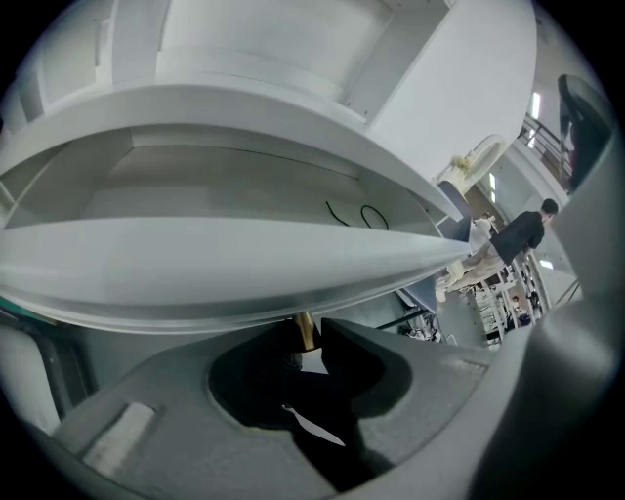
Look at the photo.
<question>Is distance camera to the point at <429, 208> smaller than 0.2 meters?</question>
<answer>No</answer>
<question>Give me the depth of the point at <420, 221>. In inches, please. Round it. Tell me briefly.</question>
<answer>The depth of the point at <420, 221> is 9 inches.</answer>
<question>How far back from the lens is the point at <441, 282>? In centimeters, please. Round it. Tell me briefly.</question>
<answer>Seen from the camera, the point at <441, 282> lies at a depth of 123 centimeters.</answer>
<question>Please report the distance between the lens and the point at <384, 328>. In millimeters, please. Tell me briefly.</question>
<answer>From where the picture was taken, the point at <384, 328> is about 760 millimeters away.</answer>
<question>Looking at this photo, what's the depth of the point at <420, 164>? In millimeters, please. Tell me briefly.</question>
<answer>The distance between the lens and the point at <420, 164> is 822 millimeters.</answer>
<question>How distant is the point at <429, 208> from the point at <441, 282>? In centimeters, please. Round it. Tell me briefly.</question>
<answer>Between the point at <441, 282> and the point at <429, 208>, the distance is 157 centimeters.</answer>
